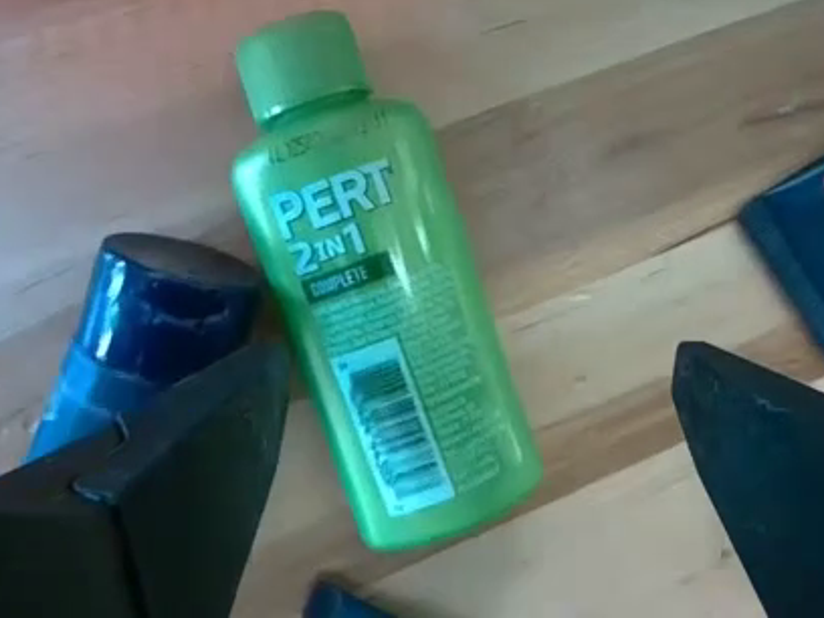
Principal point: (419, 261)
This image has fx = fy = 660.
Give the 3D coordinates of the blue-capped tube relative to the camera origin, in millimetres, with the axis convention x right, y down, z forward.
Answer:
(-43, 10, 103)
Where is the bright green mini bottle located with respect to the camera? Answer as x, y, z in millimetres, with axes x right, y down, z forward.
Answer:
(-7, 10, 112)
